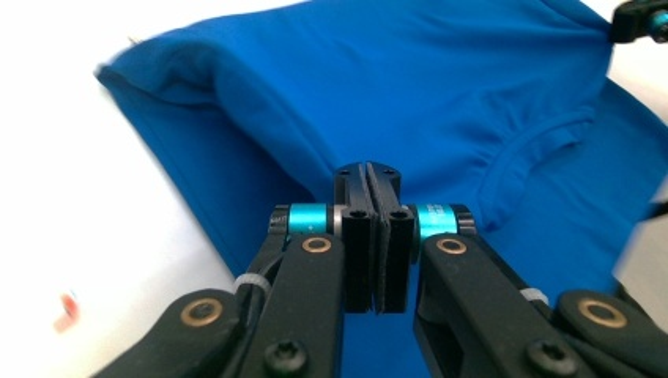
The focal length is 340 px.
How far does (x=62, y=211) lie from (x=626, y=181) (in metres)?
0.339

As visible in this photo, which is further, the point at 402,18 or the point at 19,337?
the point at 402,18

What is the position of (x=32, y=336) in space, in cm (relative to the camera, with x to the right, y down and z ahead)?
(-10.4, 5.0, 11.7)

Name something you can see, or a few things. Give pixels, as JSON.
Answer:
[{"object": "ribbed collar band", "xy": [544, 145]}]

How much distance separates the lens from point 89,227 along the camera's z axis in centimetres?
13.6

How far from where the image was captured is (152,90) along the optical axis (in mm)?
165

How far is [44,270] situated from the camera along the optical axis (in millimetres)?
126

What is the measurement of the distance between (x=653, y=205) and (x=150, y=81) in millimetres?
336

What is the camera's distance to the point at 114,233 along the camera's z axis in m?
0.138

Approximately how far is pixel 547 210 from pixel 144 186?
0.738ft

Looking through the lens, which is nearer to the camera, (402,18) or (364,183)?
(364,183)

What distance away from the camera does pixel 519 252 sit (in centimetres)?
19.1

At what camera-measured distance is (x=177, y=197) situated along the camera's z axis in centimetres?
15.2

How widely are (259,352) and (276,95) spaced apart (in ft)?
0.428

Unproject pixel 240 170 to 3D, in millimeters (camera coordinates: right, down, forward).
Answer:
(-45, -9, 164)

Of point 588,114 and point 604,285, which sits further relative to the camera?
point 588,114

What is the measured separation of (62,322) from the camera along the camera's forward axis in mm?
121

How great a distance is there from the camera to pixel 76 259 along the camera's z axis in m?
0.130
